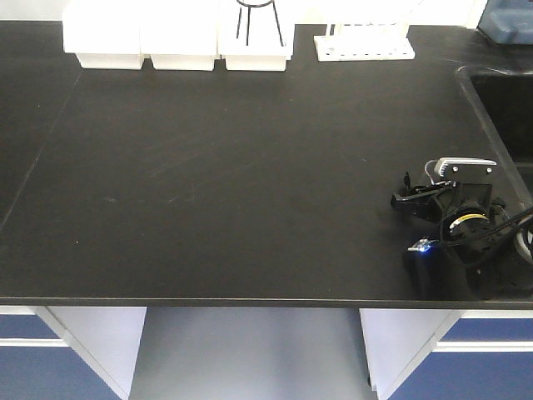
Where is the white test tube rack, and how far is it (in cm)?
(348, 42), 93.6 cm
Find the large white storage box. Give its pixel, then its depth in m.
(89, 27), 0.925 m
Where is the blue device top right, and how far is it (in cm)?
(501, 21), 94.8 cm
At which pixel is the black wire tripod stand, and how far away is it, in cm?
(276, 16), 101.3 cm
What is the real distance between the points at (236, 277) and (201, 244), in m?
0.076
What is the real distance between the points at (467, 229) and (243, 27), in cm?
74.7
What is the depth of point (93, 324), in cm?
85.5
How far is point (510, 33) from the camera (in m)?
0.920
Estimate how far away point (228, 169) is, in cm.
71.8
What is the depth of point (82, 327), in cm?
79.4
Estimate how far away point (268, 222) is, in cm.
64.3
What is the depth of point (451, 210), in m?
0.556
